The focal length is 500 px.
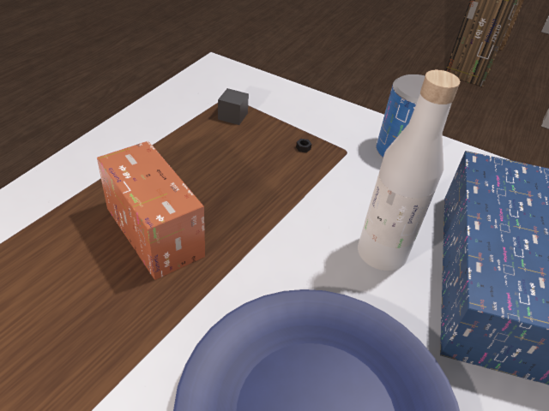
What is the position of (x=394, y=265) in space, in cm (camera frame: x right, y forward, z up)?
(13.6, 57.4, -6.8)

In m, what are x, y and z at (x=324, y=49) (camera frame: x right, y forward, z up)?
(0.257, 2.579, 0.801)

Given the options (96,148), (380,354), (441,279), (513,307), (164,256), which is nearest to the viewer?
(513,307)

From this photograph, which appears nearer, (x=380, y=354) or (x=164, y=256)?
(x=380, y=354)

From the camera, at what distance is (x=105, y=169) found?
544mm

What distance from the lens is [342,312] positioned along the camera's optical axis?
0.515 m

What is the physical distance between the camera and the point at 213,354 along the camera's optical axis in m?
0.469

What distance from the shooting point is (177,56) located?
2.401 meters

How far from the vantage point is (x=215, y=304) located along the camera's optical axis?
528 millimetres

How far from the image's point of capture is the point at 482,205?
0.550m

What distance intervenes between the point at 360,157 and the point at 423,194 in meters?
0.238

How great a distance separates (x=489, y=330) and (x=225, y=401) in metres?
0.247

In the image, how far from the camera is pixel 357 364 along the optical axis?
1.597 ft

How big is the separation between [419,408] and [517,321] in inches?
4.56

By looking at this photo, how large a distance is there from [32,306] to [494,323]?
44.5cm

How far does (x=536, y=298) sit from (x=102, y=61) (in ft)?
7.385

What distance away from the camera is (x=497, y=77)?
250.8 centimetres

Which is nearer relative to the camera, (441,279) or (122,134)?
(441,279)

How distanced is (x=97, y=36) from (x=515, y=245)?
243.2 cm

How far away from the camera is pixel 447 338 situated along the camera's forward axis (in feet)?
1.617

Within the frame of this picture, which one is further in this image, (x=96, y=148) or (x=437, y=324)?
(x=96, y=148)

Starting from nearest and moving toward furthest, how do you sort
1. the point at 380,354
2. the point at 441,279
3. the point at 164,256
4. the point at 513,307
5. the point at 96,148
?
the point at 513,307 < the point at 380,354 < the point at 164,256 < the point at 441,279 < the point at 96,148

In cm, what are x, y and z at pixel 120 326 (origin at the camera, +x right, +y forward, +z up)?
(-15.3, 50.0, -12.0)
